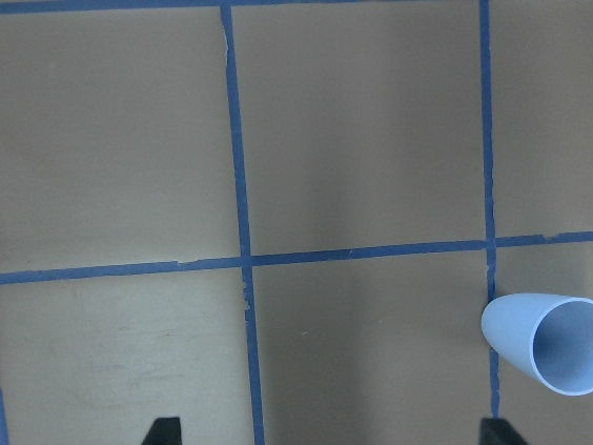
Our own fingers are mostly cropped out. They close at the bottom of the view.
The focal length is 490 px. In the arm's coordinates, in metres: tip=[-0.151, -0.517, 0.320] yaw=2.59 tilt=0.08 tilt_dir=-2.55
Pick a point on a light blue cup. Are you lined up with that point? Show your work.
Light blue cup: pixel (560, 339)
Going straight down, the gripper lands at: (293, 301)
Offset right in the image ≈ 0.247 m
Offset up in the image ≈ -0.037 m
Image right, in the arm's axes = (cos(yaw), sin(yaw)) = (cos(2.59), sin(2.59)) = (-0.852, 0.524)
Image up, in the arm's axes = (-sin(yaw), cos(yaw)) = (-0.524, -0.852)
Move = offset right * image right + offset up * image up = 0.247 * (-0.852, 0.524) + (-0.037) * (-0.524, -0.852) = (-0.191, 0.161) m
New position = tip + move = (-0.151, -0.517) + (-0.191, 0.161) = (-0.342, -0.356) m
Distance to move = sqrt((-0.191)^2 + 0.161^2) = 0.250 m
Lined up (within 0.02 m)? 0.250 >= 0.02, so no
